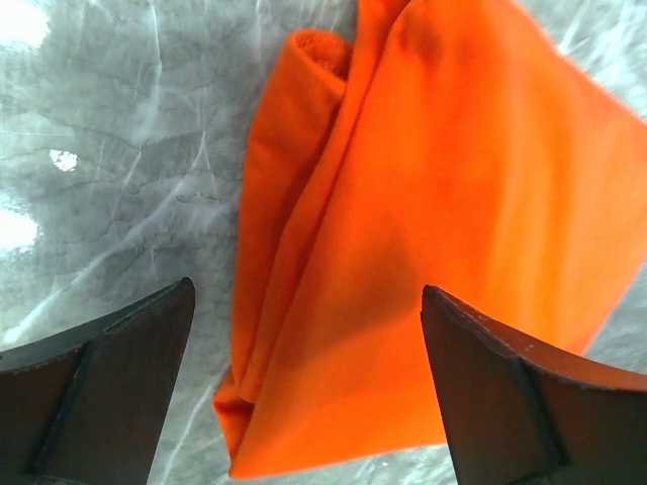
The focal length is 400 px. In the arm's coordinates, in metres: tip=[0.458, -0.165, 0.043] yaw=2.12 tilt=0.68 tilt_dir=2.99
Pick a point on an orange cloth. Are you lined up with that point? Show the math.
Orange cloth: at (439, 152)
Where the gripper would land if lowered straight down: (306, 292)
Gap right in the picture ≈ 0.054 m
Gap up in the picture ≈ 0.049 m
Picture right, in the arm's axes = (cos(yaw), sin(yaw)) = (cos(2.12), sin(2.12)) = (-0.522, 0.853)
Picture up, in the arm's axes = (-sin(yaw), cos(yaw)) = (-0.853, -0.522)
Move = gap right × picture right + gap up × picture up = 0.054 × (-0.522, 0.853) + 0.049 × (-0.853, -0.522) = (-0.070, 0.020) m
Target = tip + move = (0.458, -0.165) + (-0.070, 0.020) = (0.388, -0.145) m
Distance to move = √((-0.070)² + 0.020²) = 0.073 m
Lined up (within 0.02 m)? 0.073 ≥ 0.02, so no
